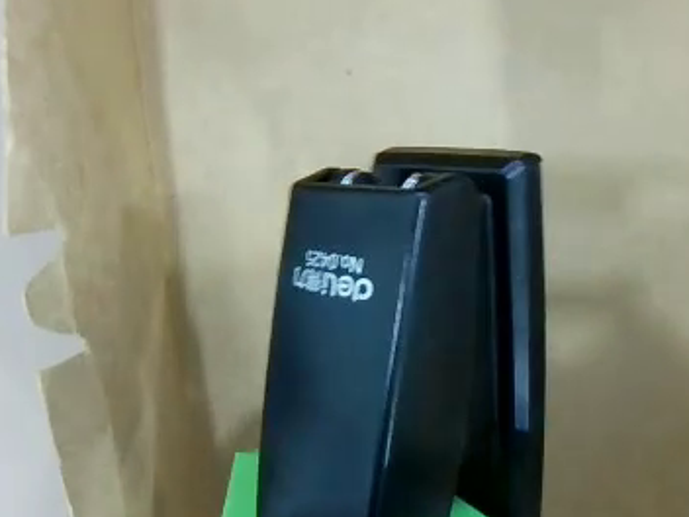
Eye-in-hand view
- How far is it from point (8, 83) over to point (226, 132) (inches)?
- 3.4 in
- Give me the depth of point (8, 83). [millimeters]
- 129 mm
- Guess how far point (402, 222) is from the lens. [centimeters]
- 9.2 cm
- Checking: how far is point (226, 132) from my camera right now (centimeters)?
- 21.1 cm
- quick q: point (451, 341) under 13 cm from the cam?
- yes
